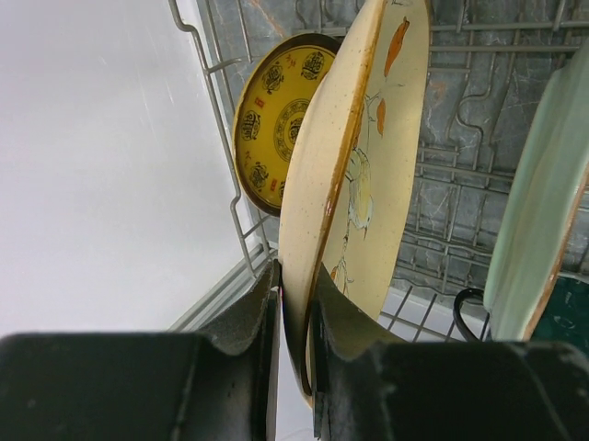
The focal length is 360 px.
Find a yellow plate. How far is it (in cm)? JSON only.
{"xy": [279, 91], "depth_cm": 28.2}
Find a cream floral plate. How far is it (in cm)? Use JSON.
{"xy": [326, 190], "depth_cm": 11.2}
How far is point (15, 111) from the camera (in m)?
0.308
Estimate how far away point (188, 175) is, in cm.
47.6
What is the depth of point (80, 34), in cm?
33.2
